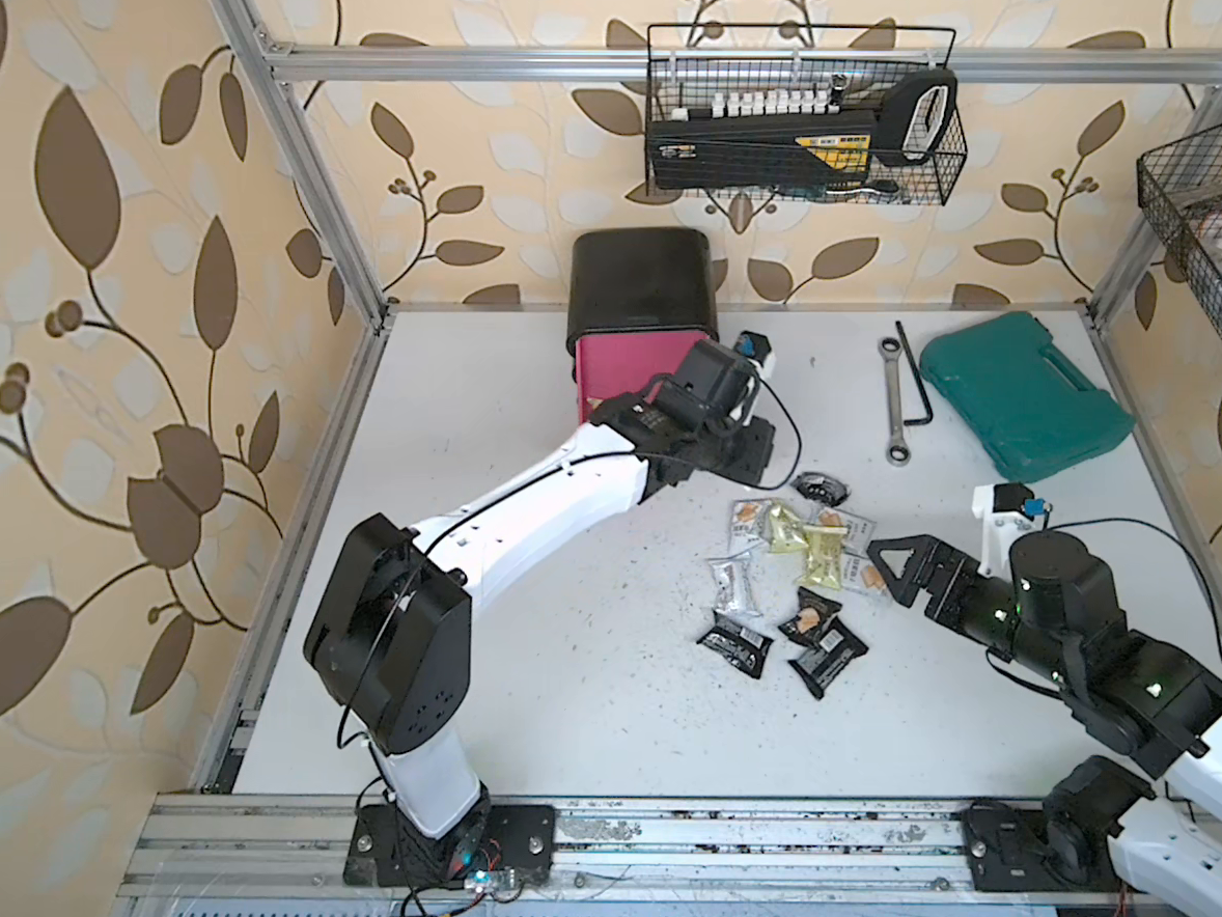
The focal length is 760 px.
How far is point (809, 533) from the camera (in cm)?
95.1
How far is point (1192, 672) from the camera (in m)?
0.545
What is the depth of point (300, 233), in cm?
107.1
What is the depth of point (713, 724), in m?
0.837
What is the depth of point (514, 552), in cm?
49.5
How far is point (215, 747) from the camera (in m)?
0.867
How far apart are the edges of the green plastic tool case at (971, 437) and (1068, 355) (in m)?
0.223
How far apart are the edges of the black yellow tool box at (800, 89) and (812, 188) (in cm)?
10.8
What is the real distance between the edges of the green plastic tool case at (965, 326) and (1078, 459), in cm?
24.8
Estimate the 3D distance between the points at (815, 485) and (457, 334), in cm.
63.8
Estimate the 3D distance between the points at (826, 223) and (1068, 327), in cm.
42.9
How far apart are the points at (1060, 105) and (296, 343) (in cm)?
107.1
